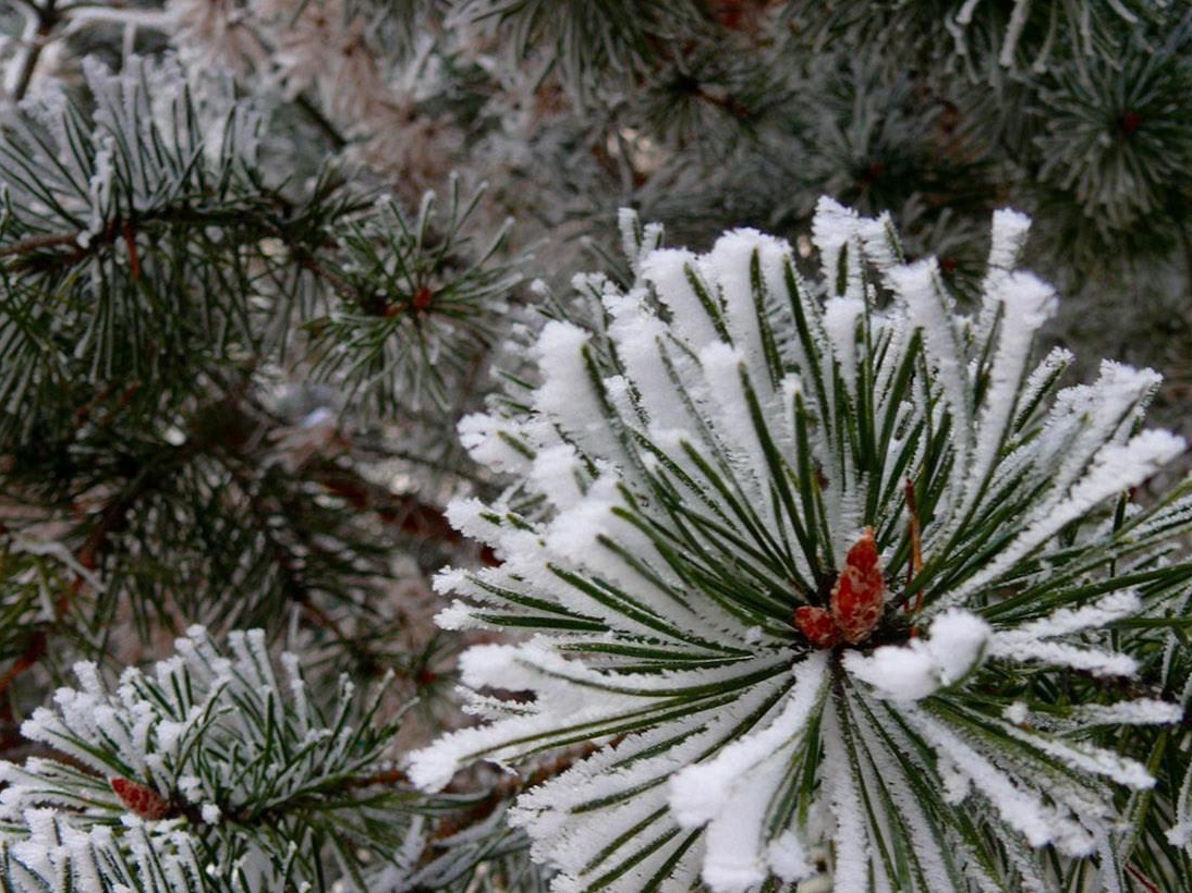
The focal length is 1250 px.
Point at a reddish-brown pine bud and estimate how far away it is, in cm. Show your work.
Position in the image: (859, 591)
Edges: (852, 643), (868, 527)
Size in pixels = sqrt((868 - 852)^2 + (643 - 527)^2) = 117 px
Actual size: about 1.3 cm
Depth = focal length * actual size / size in pixels = 1250 * 1.3 / 117 = 13.9 cm
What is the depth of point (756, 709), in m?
0.141
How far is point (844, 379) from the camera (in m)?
0.137
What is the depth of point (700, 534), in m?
0.137
